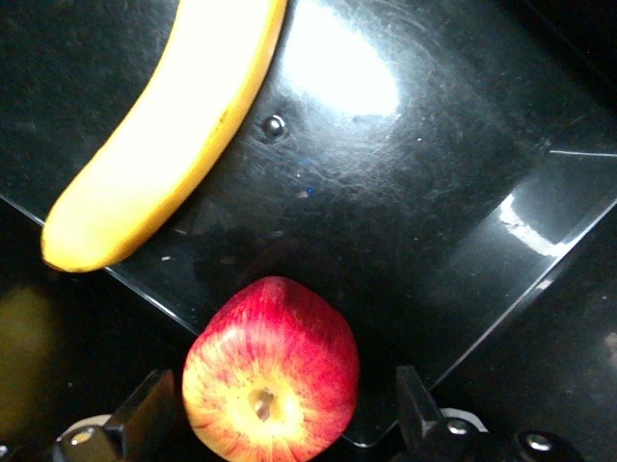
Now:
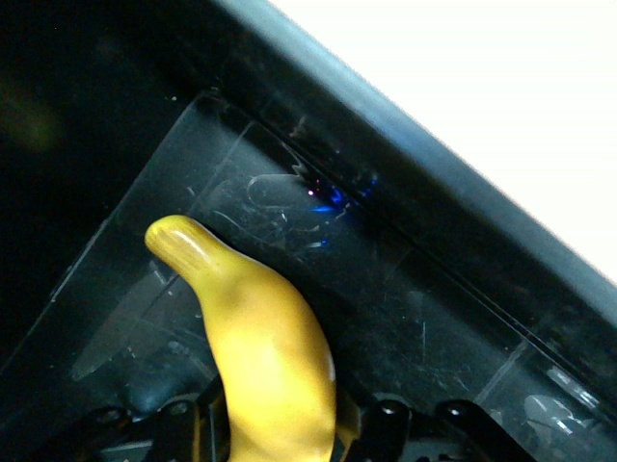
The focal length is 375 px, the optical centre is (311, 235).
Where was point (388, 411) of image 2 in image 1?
on the gripper
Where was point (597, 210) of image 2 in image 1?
out of view
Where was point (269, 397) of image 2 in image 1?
out of view
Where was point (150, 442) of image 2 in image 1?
on the gripper
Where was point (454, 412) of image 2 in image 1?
on the gripper
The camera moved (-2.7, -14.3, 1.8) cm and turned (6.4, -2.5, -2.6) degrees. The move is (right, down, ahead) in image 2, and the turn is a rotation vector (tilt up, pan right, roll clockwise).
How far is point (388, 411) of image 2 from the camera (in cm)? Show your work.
Match in image 1: it moves with the camera, so can't triangulate
Estimated depth ≈ 11.3 cm
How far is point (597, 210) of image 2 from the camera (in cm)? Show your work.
Match in image 1: out of view, so can't triangulate
Estimated depth ≈ 13.6 cm
